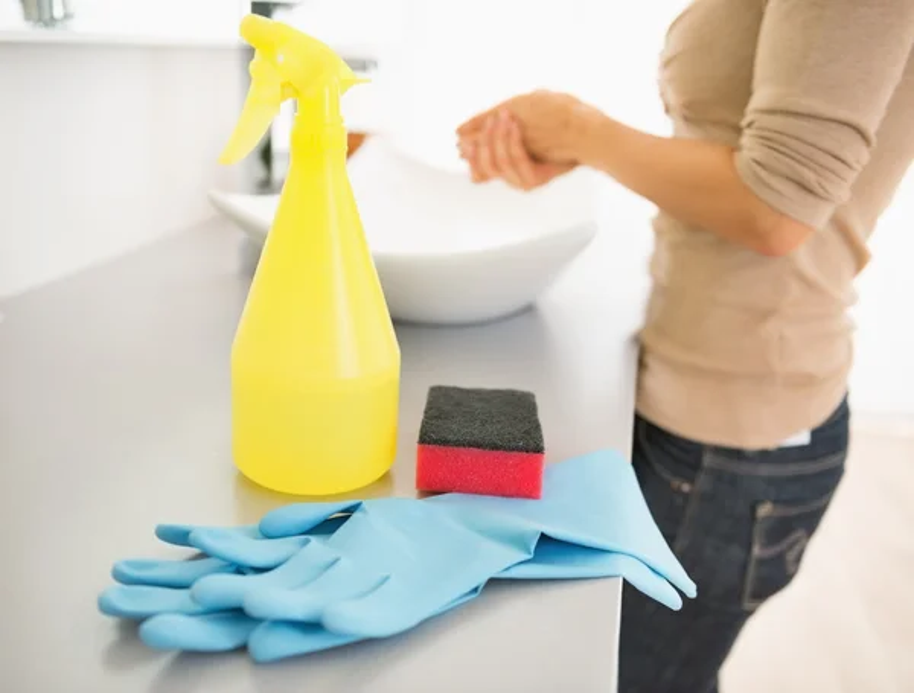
front-most of the spray bottle nozzle, the white sink basin: the spray bottle nozzle
front-most of the blue rubber glove located at x=352, y=581, the spot at pixel x=869, y=102: the blue rubber glove located at x=352, y=581
front-most of the sponge located at x=480, y=442, the spot at pixel x=754, y=349: the sponge located at x=480, y=442
front-most of the spot at pixel x=244, y=408, the spot at pixel x=172, y=369: the spot at pixel x=244, y=408
the yellow spray bottle z distance from camera: 0.776 m
measured distance the spot at pixel x=754, y=349 to the white sink basin located at x=451, y=235: 0.369 m
